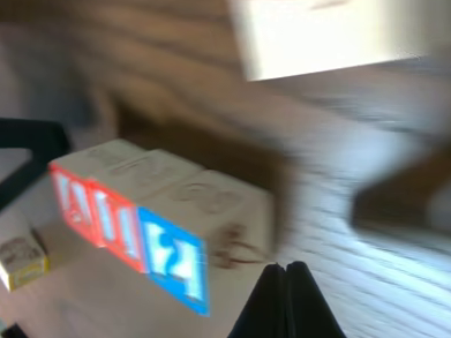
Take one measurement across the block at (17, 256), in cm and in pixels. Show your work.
Real span ~ 3.7 cm
Edge pixels: (9, 240), (29, 280)
Apparent span = sqrt((29 - 9)**2 + (280 - 240)**2) = 45 px
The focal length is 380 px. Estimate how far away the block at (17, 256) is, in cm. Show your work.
Distance = focal length * real span / apparent span = 380 * 3.7 / 45 = 31.2 cm
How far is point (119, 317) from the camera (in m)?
0.251
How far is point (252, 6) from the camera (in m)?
0.063
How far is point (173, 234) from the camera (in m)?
0.107
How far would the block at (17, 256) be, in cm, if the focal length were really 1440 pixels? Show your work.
Distance = focal length * real span / apparent span = 1440 * 3.7 / 45 = 118.4 cm
